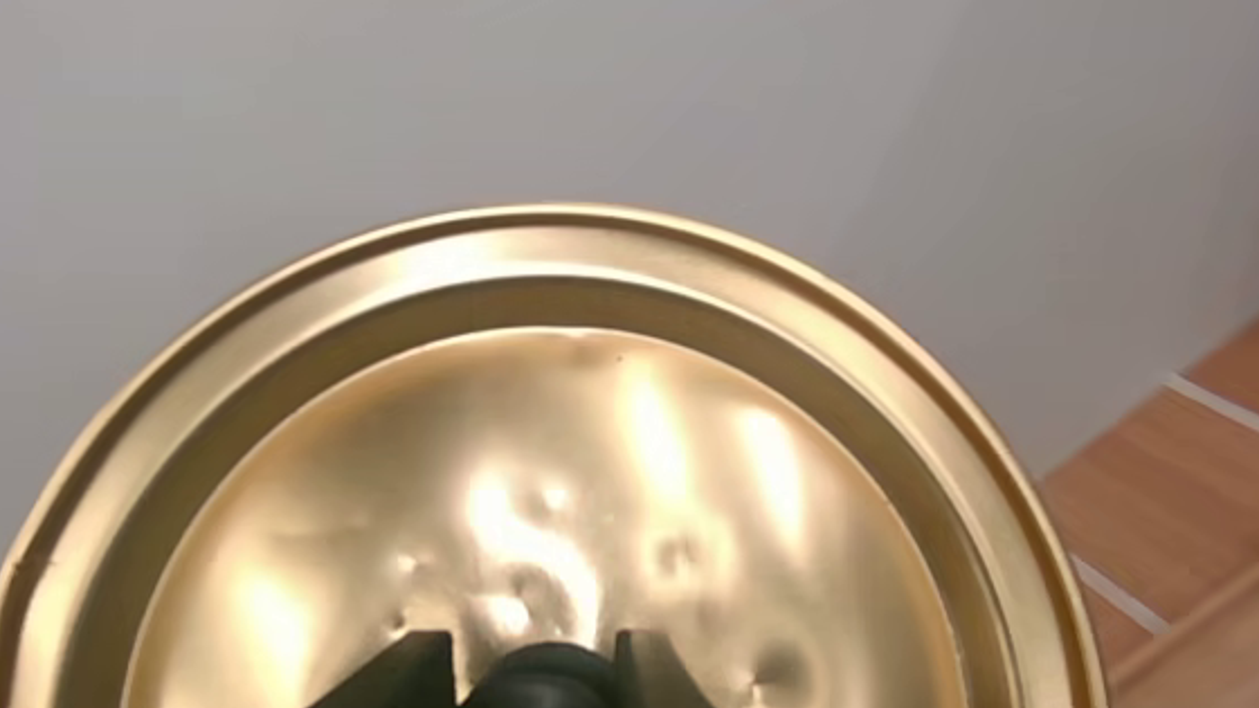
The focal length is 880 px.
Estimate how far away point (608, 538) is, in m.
0.14
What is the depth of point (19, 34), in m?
0.27
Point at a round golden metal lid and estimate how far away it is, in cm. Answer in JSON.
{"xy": [515, 425], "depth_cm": 14.7}
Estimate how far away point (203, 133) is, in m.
0.31
